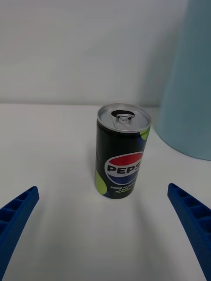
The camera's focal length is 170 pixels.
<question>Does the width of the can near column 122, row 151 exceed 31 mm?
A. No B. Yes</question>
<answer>B.</answer>
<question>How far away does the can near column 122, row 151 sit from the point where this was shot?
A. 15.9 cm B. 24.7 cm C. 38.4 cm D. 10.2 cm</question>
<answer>A.</answer>
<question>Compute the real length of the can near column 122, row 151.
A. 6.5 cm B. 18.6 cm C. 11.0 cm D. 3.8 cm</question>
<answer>C.</answer>
